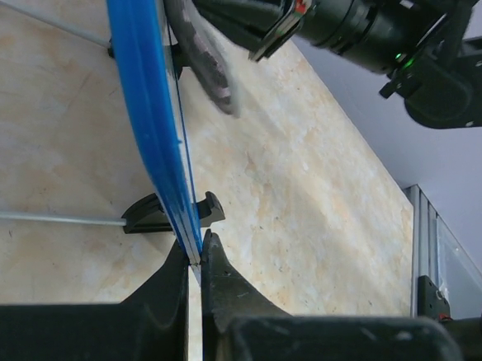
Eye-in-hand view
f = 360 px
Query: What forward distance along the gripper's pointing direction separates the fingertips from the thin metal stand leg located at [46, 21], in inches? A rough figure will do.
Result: 7 inches
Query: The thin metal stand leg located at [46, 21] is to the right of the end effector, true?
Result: nope
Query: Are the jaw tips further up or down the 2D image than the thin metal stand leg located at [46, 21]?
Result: down
